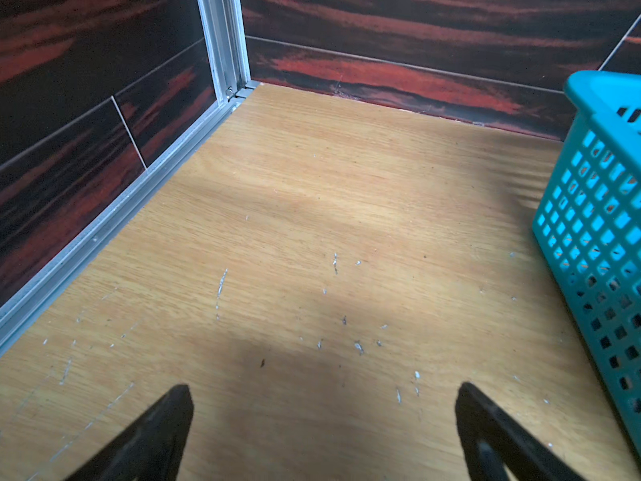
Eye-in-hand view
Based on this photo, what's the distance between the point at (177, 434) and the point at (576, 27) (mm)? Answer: 462
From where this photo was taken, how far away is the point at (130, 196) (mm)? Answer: 271
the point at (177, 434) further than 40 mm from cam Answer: Yes
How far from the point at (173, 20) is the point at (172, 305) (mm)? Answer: 304
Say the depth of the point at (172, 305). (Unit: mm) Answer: 179
